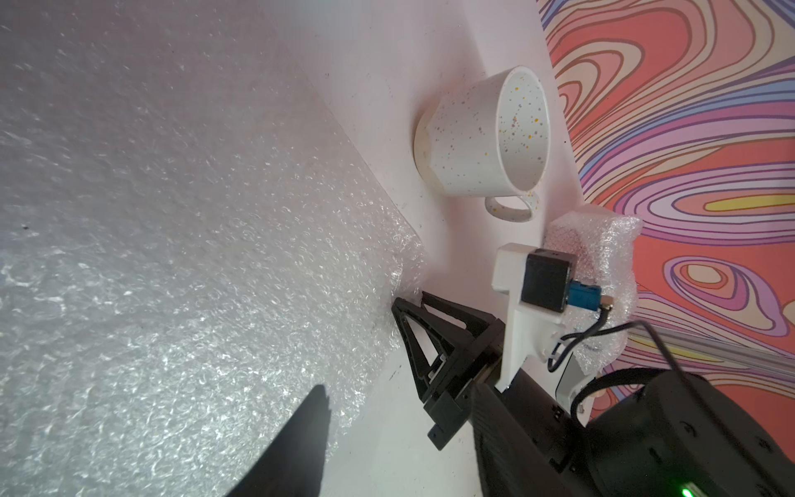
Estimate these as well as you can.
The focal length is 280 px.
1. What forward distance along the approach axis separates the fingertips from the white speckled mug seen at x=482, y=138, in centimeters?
14.5 cm
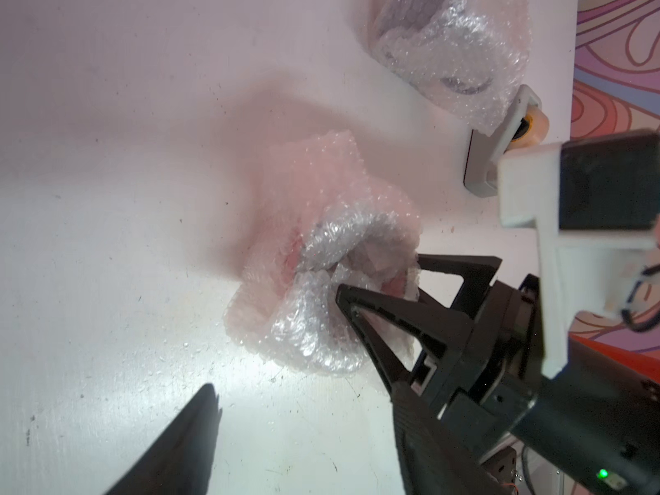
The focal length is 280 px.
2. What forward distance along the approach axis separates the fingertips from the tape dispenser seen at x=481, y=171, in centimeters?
27.1 cm
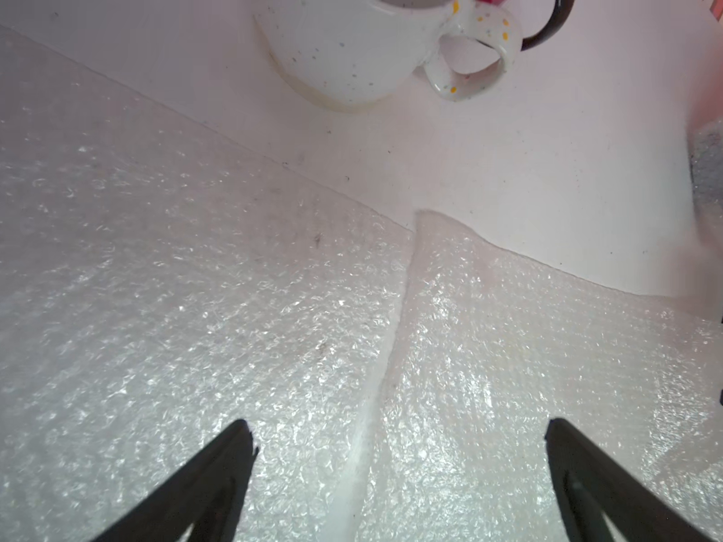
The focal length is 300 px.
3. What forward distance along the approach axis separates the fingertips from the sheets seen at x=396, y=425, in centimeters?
7.4 cm
